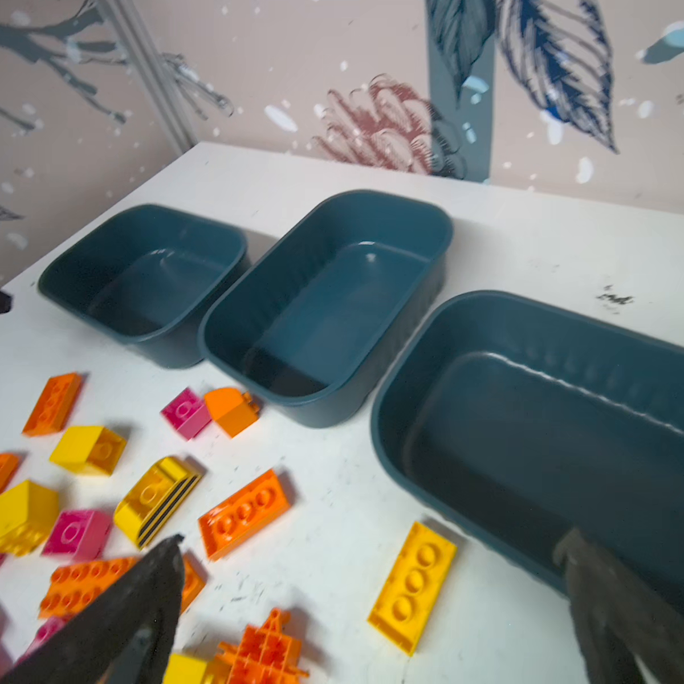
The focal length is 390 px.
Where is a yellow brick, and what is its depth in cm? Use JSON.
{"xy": [87, 452], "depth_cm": 32.8}
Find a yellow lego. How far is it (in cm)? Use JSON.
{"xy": [398, 616], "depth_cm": 23.7}
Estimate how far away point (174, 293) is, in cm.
48.3
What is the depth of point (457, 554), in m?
0.260
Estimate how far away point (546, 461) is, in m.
0.281
